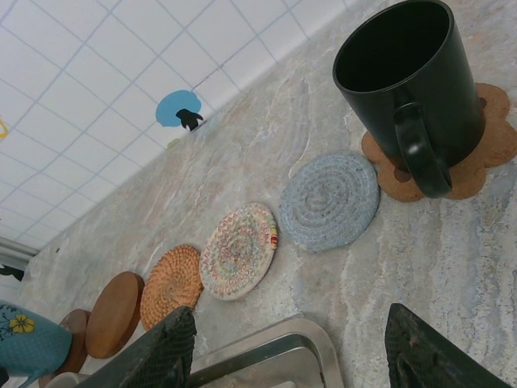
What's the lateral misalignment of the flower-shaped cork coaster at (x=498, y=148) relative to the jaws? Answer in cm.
It comes to 15.1 centimeters right.

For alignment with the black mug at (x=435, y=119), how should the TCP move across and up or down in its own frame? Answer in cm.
It's 9.4 centimeters right and 2.3 centimeters up in the gripper's frame.

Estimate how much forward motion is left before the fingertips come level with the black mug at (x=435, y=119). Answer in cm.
About 14.9 centimeters, forward only.

